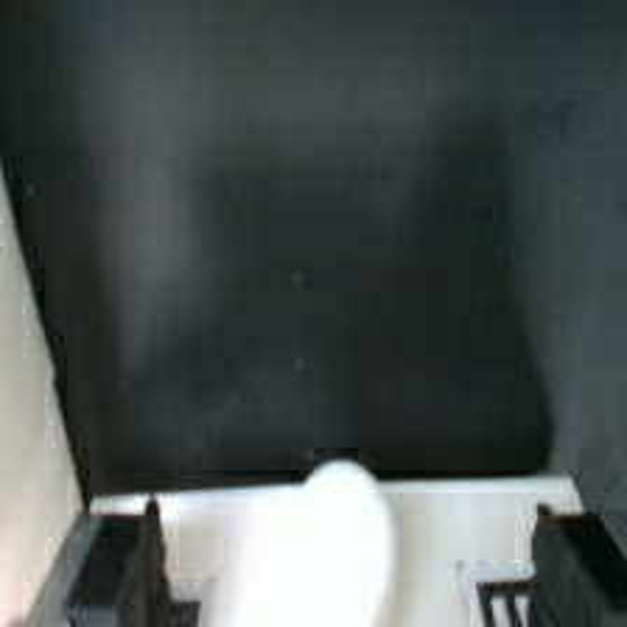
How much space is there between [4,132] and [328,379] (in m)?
0.069

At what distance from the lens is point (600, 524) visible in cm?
7.7

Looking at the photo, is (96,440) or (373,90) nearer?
(373,90)

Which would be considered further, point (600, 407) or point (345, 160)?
point (600, 407)

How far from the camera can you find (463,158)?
3.39 inches

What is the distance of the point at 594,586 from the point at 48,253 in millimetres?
104

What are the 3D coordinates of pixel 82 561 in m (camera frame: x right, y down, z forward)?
(-0.037, 0.022, 0.069)

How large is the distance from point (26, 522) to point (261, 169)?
0.189ft

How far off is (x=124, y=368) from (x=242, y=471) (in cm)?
3.0

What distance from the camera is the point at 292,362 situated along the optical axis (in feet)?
0.324

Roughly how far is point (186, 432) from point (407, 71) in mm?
66

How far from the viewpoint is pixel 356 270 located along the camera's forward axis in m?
0.092

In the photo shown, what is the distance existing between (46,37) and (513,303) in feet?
0.313

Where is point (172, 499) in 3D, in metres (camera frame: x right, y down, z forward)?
(-0.034, 0.025, 0.104)

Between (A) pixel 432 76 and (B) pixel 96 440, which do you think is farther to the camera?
(B) pixel 96 440

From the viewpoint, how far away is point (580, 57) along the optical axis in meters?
0.081

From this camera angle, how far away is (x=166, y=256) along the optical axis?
90 millimetres

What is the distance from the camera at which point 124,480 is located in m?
0.107

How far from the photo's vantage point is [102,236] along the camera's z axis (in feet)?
0.289

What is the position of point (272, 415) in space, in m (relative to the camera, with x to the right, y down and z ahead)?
(-0.011, 0.014, 0.103)

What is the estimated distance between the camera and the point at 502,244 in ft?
0.302
